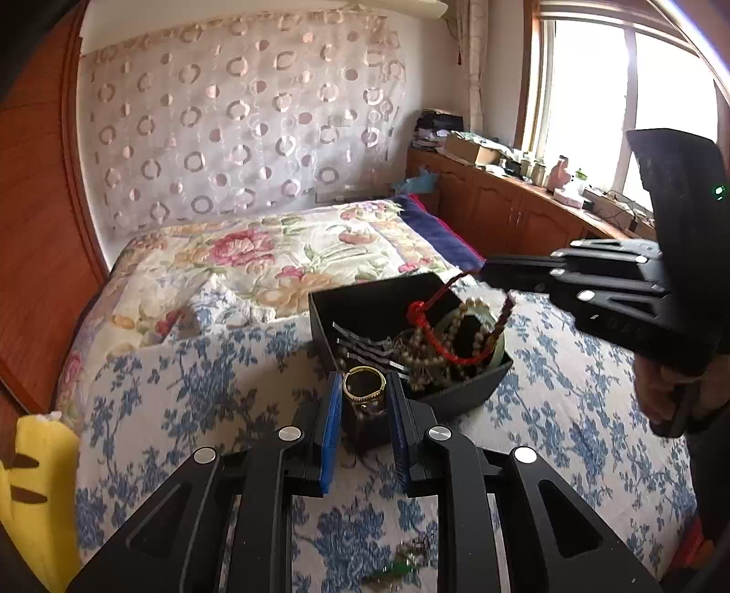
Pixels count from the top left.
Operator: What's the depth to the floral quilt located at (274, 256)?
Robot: 952 mm.
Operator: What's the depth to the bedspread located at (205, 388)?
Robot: 219 mm.
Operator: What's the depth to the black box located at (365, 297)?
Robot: 257 mm.
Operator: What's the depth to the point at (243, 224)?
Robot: 1154 mm.
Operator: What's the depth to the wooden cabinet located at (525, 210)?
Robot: 1234 mm.
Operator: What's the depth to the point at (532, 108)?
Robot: 1288 mm.
